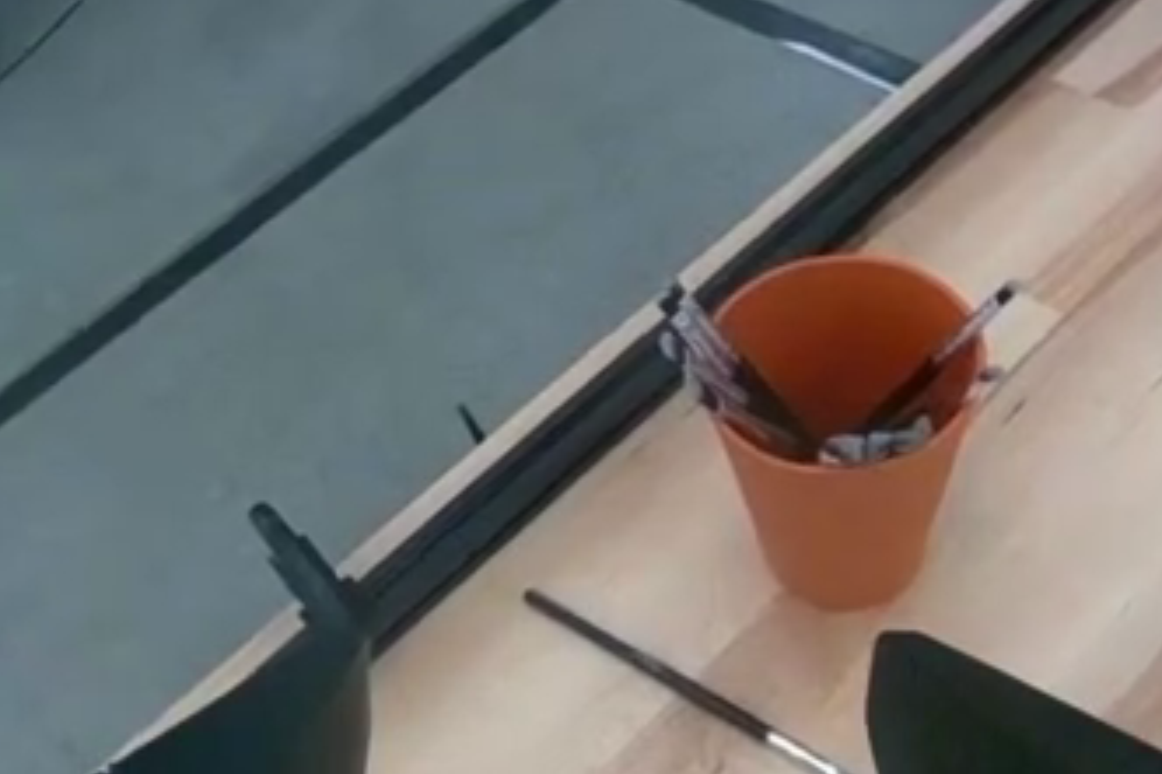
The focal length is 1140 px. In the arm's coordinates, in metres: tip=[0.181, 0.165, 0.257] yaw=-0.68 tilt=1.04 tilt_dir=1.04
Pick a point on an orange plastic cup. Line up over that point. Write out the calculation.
Orange plastic cup: at (838, 320)
Where the gripper would land: below the image
Gap right in the image ≈ 0.043 m
Gap up in the image ≈ 0.210 m
Image right, in the arm's axes = (cos(yaw), sin(yaw)) = (cos(-0.68), sin(-0.68)) = (0.778, -0.629)
Image up, in the arm's axes = (-sin(yaw), cos(yaw)) = (0.629, 0.778)
Move = gap right · image right + gap up · image up = 0.043 · (0.778, -0.629) + 0.210 · (0.629, 0.778) = (0.166, 0.136) m
Target = tip + move = (0.181, 0.165) + (0.166, 0.136) = (0.347, 0.301) m
Length of the move = √(0.166² + 0.136²) = 0.215 m
Lined up before the move (within 0.02 m)? 0.215 ≥ 0.02, so no
